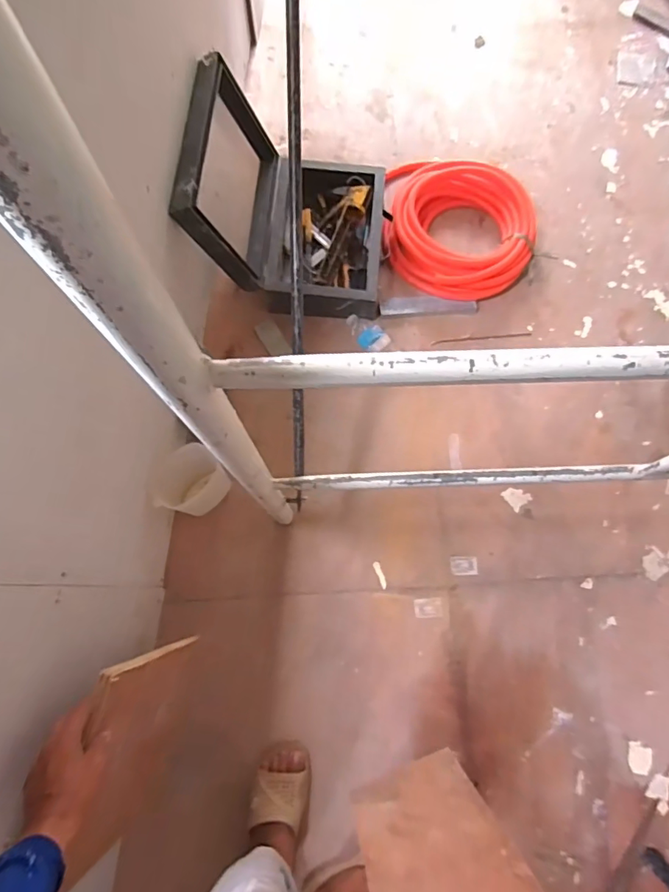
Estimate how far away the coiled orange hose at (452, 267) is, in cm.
128.6
